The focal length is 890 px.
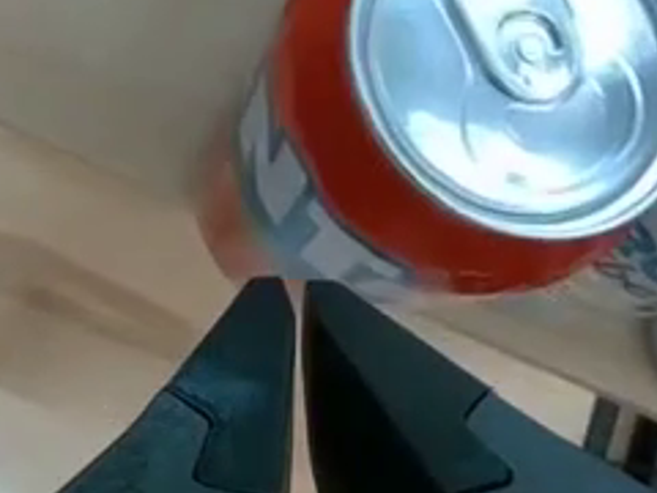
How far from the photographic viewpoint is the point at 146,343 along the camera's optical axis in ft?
1.213

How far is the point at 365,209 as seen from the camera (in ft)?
0.425

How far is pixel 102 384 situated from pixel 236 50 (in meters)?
0.177

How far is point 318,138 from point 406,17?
0.021 metres

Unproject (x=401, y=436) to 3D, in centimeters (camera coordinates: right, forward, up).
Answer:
(0.5, 7.0, -1.4)

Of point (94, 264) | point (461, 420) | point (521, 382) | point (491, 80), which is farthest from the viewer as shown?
point (521, 382)

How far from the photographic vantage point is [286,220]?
0.501 ft

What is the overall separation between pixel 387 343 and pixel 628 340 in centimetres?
18.9

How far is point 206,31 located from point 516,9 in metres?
0.131

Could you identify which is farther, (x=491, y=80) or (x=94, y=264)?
(x=94, y=264)

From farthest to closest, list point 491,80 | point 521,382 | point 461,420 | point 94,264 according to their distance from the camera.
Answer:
1. point 521,382
2. point 94,264
3. point 491,80
4. point 461,420

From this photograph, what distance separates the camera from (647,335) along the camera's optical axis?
259 millimetres

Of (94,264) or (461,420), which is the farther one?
(94,264)

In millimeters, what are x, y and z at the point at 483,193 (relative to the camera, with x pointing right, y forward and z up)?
(20, 123, 7)

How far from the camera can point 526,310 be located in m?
0.253

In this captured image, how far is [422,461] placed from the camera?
0.066 metres

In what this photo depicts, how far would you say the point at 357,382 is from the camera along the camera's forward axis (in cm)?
8.0

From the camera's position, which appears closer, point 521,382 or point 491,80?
point 491,80

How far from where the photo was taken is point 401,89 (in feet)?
0.402

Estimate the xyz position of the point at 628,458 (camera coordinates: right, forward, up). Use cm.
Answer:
(13.0, 41.6, -9.2)

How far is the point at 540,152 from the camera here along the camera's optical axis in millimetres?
126

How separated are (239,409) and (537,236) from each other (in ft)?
0.209
